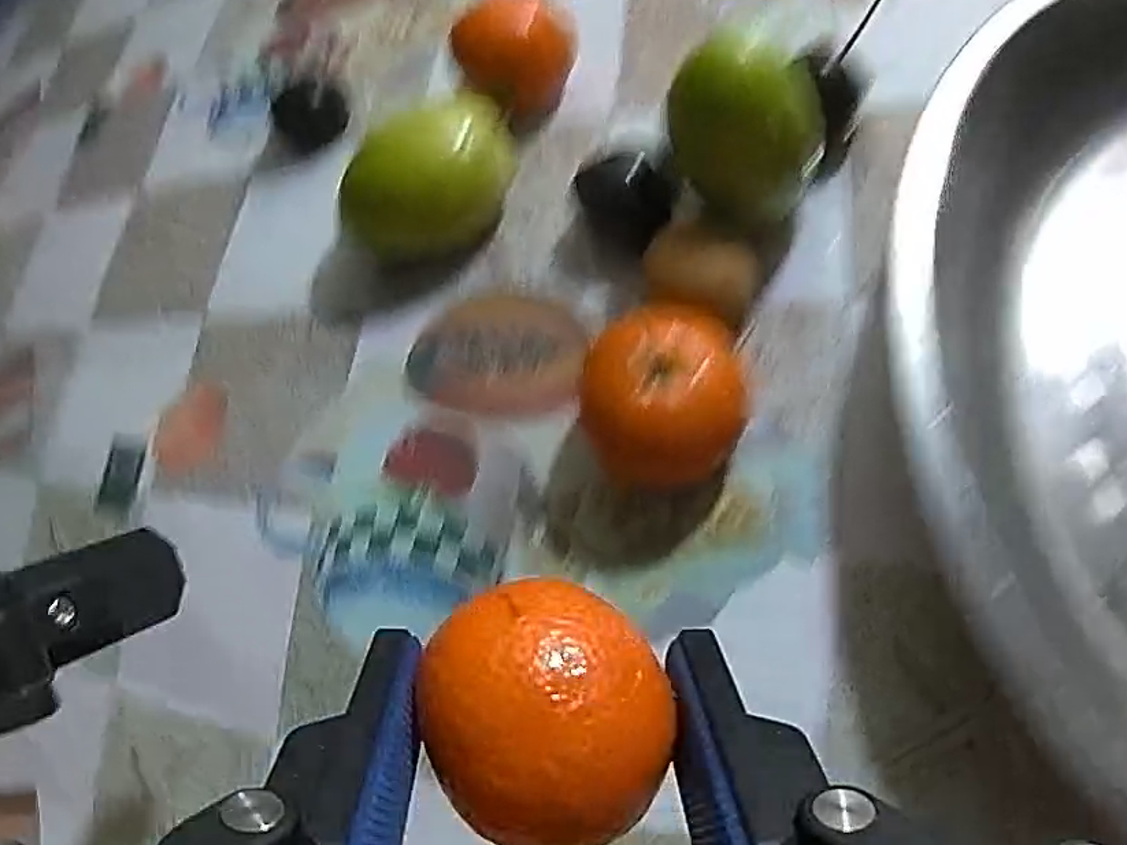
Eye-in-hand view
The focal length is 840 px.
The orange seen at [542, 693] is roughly 3.3 cm across.
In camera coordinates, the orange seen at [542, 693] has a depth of 10.1 cm.
